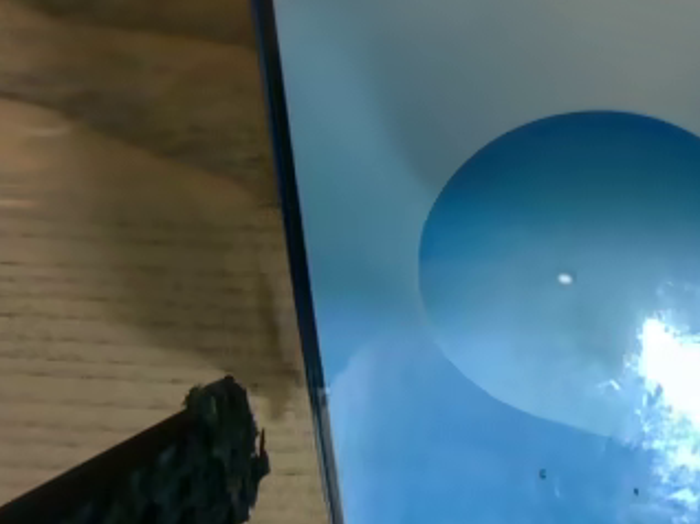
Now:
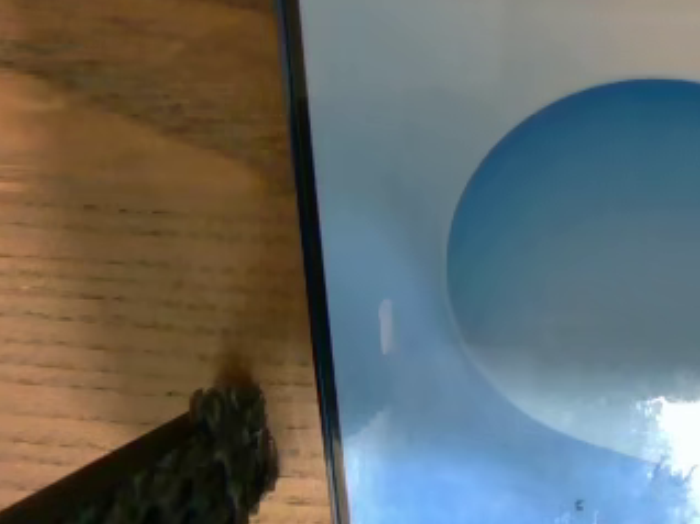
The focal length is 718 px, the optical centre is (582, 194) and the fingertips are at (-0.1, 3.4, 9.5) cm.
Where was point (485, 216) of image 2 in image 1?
[453, 227]
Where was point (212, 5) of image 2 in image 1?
[200, 42]
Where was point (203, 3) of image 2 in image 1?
[192, 40]
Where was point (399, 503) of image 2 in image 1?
[385, 473]
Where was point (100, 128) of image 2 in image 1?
[99, 151]
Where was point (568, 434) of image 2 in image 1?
[531, 413]
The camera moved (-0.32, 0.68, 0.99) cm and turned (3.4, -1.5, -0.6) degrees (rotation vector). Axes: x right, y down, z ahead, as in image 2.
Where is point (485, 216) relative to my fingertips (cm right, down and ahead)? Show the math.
Same point in image 1: (453, 227)
Lens distortion: small
Without the rotation = (453, 227) rotated by (-3.4, 1.5, 0.6) degrees = (471, 268)
Shift in y = 268 − 216 = 52 px
Pixels from centre = 268 − 194 = 74 px
Depth = (focal length × move down − pixels from centre × move ahead) ÷ shift = (718 × 0.68 − 74 × 0.99) ÷ 52 = (488.24 − 73.26) ÷ 52 = 414.98 ÷ 52 = 8.0 cm
Right of the camera = (x − centre x) × depth ÷ focal length = (485 − 582) × 8.0 ÷ 718 = -1.1 cm
Down from the camera = (y − centre y) × depth ÷ focal length = (216 − 194) × 8.0 ÷ 718 = 0.2 cm
Offset = (right, down, depth) − fingertips = (-1.1, 0.2, 8.0) − (-0.1, 3.4, 9.5) = (-1.0, -3.2, -1.5) cm
Between the fingers? no
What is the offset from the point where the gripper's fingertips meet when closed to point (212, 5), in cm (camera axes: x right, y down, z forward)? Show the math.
Same point in image 1: (200, 42)
Lens distortion: small
Without the rotation = (200, 42) rotated by (-3.4, 1.5, 0.6) degrees = (229, 84)
Shift in y = 84 − 5 = 79 px
Pixels from centre = 84 − 194 = -110 px
Depth = (focal length × move down − pixels from centre × move ahead) ÷ shift = (718 × 0.68 − (-110) × 0.99) ÷ 79 = (488.24 − (-108.9)) ÷ 79 = 597.14 ÷ 79 = 7.6 cm
Right of the camera = (x − centre x) × depth ÷ focal length = (212 − 582) × 7.6 ÷ 718 = -3.9 cm
Down from the camera = (y − centre y) × depth ÷ focal length = (5 − 194) × 7.6 ÷ 718 = -2.0 cm
Offset = (right, down, depth) − fingertips = (-3.9, -2.0, 7.6) − (-0.1, 3.4, 9.5) = (-3.8, -5.4, -1.9) cm
Between the fingers? no
